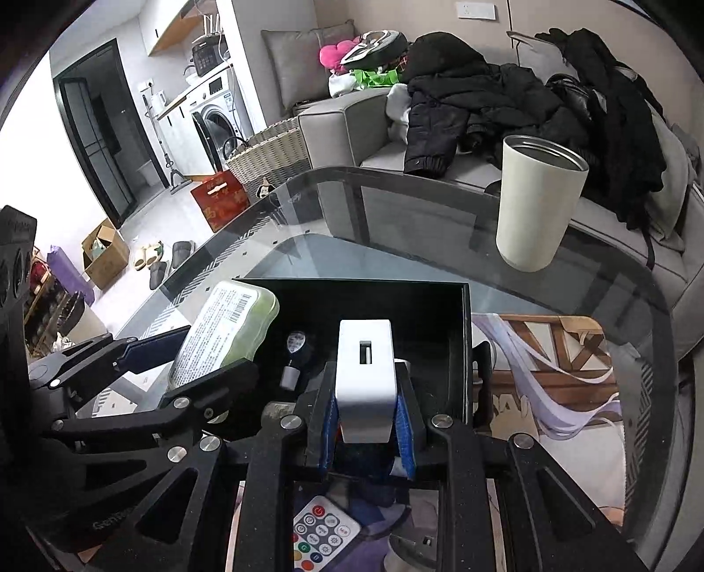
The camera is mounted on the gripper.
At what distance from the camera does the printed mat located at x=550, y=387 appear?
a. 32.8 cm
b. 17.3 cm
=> b.
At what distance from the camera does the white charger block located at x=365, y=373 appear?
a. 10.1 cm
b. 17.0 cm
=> a.
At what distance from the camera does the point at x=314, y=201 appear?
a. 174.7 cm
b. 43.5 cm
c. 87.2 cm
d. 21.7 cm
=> b.
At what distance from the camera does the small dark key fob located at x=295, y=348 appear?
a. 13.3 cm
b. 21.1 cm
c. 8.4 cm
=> b.
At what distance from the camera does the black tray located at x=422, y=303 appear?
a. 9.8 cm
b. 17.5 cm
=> b.
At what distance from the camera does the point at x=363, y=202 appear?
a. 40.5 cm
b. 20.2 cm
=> a.
